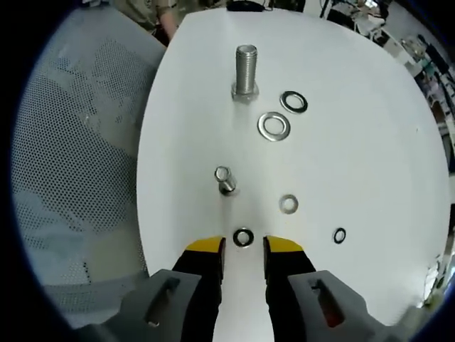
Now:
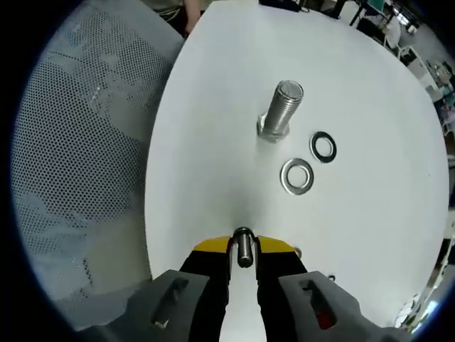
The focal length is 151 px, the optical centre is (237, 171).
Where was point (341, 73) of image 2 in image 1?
[303, 50]
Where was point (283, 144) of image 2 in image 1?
[256, 103]
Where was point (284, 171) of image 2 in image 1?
[261, 122]
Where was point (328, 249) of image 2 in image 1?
[326, 194]
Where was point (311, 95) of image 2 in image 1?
[276, 68]
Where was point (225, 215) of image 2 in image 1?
[212, 168]
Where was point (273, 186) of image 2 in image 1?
[253, 138]
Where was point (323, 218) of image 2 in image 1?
[310, 161]
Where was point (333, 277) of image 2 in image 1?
[342, 230]
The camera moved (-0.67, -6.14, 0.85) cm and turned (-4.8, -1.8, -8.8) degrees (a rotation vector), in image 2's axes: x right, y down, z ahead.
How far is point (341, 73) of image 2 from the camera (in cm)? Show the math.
Same point in image 1: (303, 50)
Lens distortion: too large to triangulate
Depth ≈ 16.6 cm
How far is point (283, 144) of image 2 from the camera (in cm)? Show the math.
Same point in image 1: (256, 103)
Lens distortion: too large to triangulate
Depth ≈ 14.9 cm
